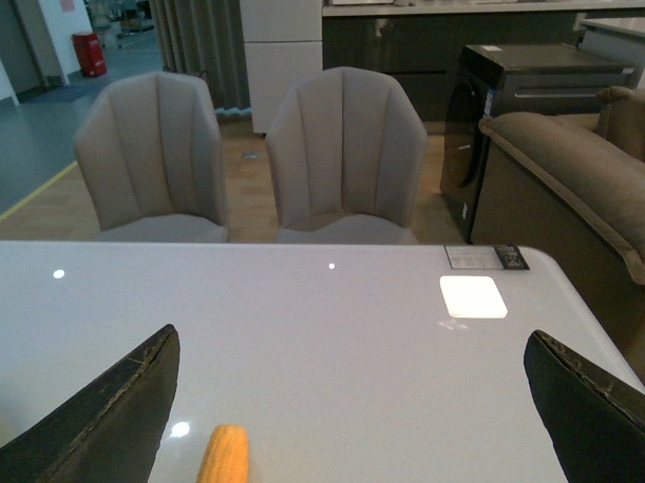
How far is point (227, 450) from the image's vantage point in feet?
1.254

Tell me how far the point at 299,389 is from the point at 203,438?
0.408 ft

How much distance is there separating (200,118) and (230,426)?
883mm

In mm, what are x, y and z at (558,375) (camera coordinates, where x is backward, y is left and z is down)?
(-87, -49, 28)

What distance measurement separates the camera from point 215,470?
359mm

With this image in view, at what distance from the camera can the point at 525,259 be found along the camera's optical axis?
2.477 feet

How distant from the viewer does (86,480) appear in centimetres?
6.5

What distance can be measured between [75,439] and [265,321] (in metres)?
0.570

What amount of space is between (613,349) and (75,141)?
1.235 metres

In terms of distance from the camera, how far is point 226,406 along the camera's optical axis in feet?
1.590

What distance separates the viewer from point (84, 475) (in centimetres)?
6.5

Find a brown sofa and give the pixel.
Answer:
[569,170]

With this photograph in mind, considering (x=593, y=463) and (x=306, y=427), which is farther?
(x=306, y=427)

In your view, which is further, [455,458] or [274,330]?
[274,330]

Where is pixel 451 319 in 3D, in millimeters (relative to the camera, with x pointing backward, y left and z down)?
(-627, -192, 116)

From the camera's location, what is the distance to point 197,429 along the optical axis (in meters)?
0.453

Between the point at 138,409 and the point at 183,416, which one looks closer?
the point at 138,409

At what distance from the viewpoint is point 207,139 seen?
3.638ft

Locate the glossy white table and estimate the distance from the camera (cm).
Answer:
[349,339], 59.1 cm
